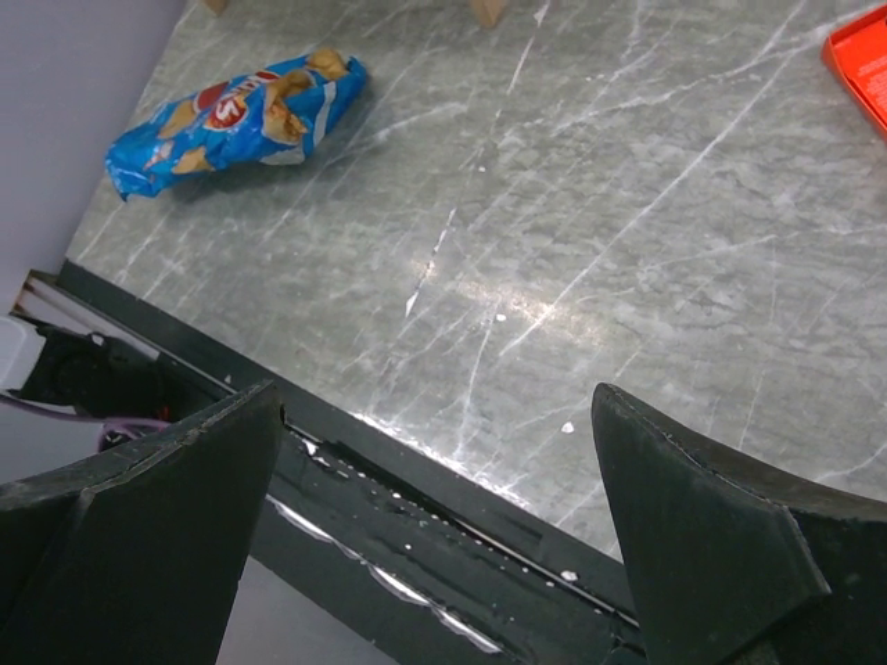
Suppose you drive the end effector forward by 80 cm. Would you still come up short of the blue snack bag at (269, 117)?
no
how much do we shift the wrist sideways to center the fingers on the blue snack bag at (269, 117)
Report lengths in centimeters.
15.7 to the left
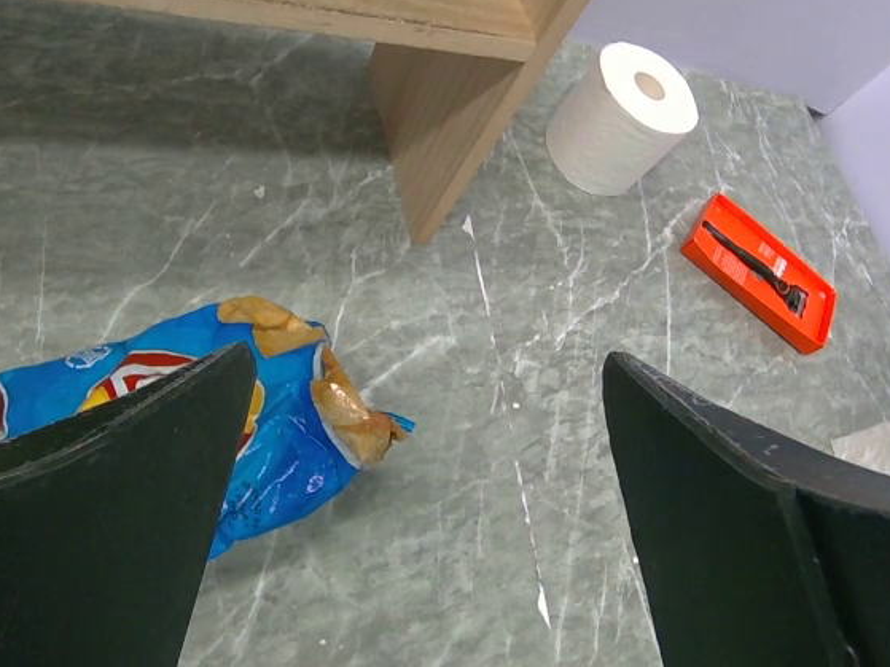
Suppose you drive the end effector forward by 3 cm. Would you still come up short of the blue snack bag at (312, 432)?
yes
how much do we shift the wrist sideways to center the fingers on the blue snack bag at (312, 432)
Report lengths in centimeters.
6.4 to the left
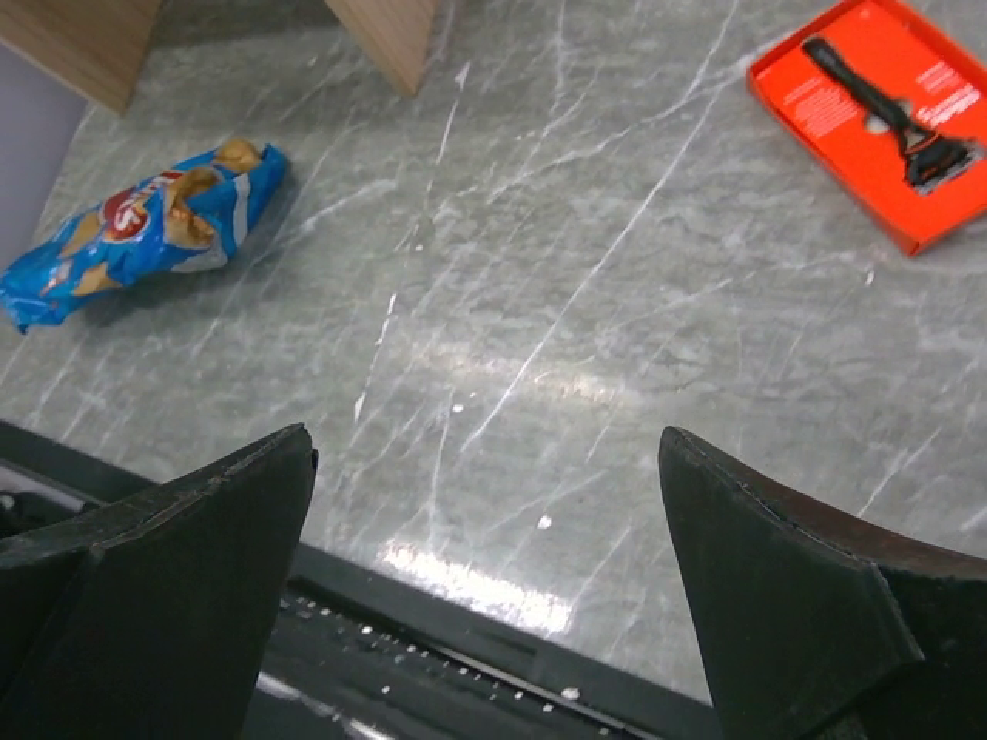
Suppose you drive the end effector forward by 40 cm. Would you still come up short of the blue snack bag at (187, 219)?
no
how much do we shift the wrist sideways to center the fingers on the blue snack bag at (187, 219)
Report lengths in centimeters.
24.0 to the left
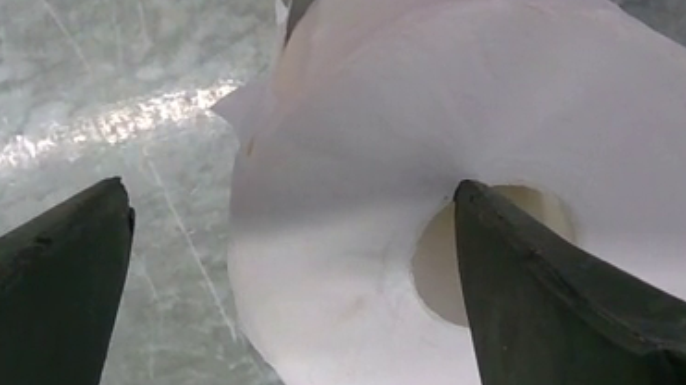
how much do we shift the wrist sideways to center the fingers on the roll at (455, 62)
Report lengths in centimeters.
3.1 to the right
